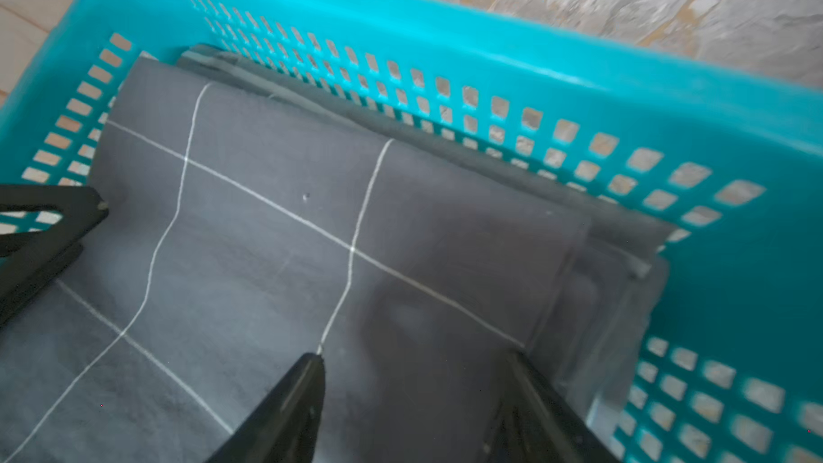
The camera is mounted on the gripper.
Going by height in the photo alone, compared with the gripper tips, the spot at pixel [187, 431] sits lower.
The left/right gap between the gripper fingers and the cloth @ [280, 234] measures 0.058 metres to the left.
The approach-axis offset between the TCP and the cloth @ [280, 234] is 0.040 metres.
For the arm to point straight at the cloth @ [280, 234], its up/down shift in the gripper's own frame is 0.020 metres up.
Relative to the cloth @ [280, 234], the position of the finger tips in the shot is lower.
